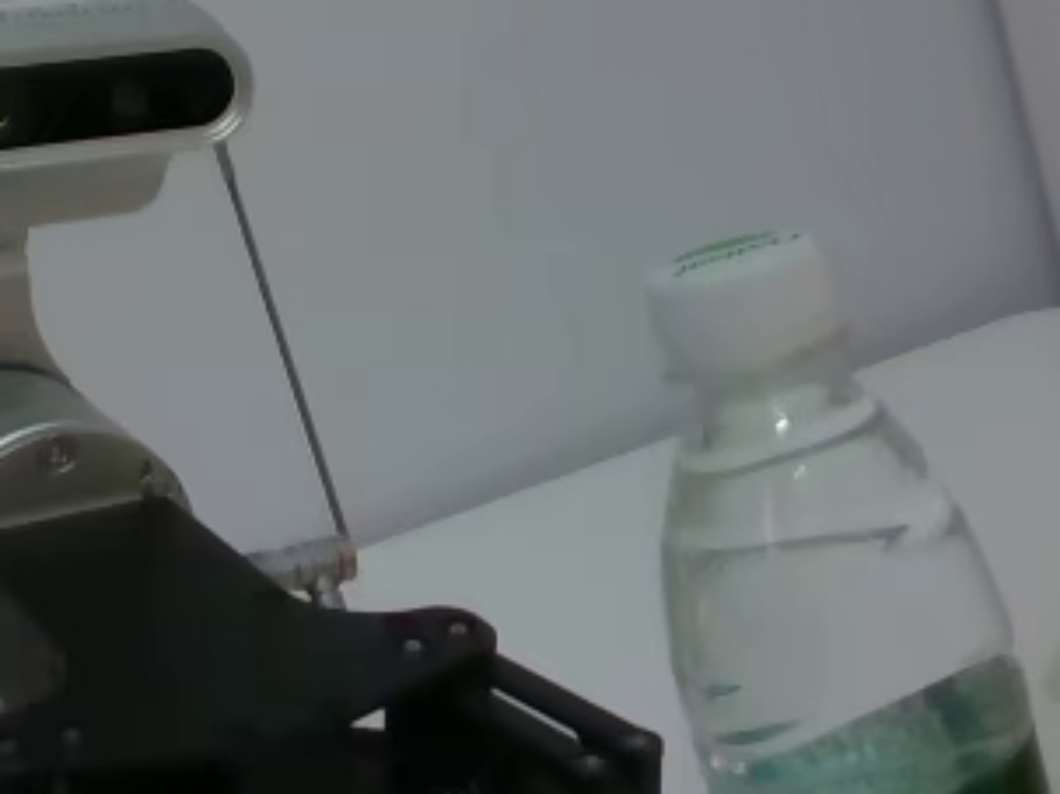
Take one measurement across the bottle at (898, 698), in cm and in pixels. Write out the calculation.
Physical size ≈ 5.8 cm
Opposite edges: (698, 752), (1019, 666)
Size in the image = √((1019 − 698)² + (752 − 666)²) = 332 px
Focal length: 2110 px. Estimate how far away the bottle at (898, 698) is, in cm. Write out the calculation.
Depth = focal length × physical size / size in the image = 2110 × 5.8 / 332 = 36.9 cm
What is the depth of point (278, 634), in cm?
34.7
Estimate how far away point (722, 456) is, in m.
0.38
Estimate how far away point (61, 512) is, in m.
0.41
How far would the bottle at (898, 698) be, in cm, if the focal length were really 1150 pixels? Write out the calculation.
Depth = focal length × physical size / size in the image = 1150 × 5.8 / 332 = 20.1 cm
